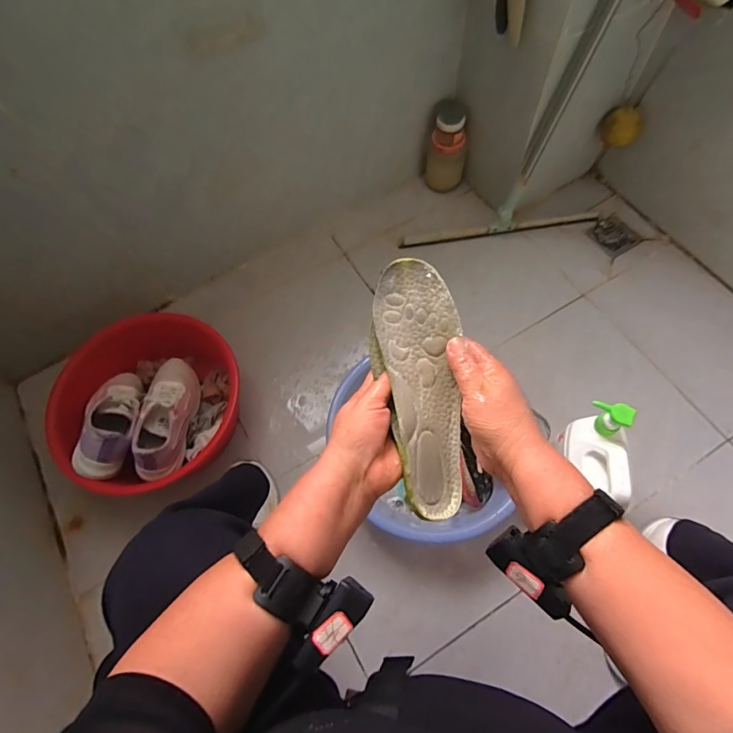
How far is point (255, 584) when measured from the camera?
0.310 m

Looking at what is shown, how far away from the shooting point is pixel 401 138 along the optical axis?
100.4 centimetres

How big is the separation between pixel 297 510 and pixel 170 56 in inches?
27.62

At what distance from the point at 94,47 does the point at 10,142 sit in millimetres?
190

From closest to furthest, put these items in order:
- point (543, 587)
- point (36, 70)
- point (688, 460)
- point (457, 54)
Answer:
point (543, 587) → point (36, 70) → point (688, 460) → point (457, 54)

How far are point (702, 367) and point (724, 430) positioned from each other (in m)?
0.134

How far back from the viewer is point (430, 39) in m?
0.863

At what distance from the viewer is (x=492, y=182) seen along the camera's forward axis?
104.9 centimetres

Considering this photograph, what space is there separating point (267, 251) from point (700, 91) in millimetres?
938

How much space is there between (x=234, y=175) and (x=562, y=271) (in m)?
0.752

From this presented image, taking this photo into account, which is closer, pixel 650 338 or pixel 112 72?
pixel 112 72

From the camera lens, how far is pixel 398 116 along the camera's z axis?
0.964m

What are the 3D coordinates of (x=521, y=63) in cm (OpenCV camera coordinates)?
(28.6, -55.7, 79.6)

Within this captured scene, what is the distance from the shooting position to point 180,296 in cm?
100.5

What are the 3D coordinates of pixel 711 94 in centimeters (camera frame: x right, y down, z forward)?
(65.8, -51.7, 82.1)

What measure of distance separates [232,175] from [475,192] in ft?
1.954

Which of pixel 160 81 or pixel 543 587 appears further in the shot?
pixel 160 81

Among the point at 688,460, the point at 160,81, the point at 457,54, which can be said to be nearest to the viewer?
the point at 160,81

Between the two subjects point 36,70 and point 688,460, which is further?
point 688,460

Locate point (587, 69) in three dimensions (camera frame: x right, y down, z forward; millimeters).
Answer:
(389, -522, 761)

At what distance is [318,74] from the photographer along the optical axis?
2.673 ft

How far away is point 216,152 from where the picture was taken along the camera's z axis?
82.4 centimetres

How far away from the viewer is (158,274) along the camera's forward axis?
961 mm
